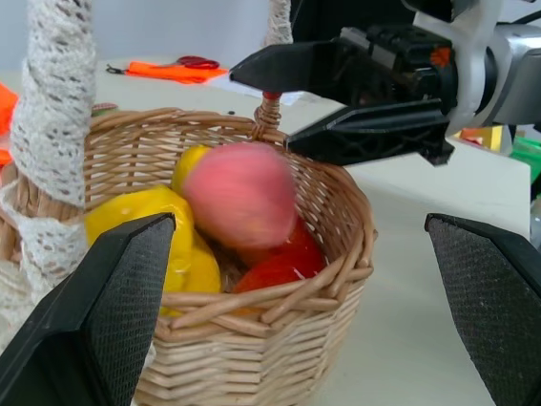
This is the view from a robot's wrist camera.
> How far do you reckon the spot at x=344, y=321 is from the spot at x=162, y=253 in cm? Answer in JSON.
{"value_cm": 11.3}
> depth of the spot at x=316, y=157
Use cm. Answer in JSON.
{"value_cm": 16.0}
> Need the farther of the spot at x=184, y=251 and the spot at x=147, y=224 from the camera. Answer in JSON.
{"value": "spot at x=184, y=251"}
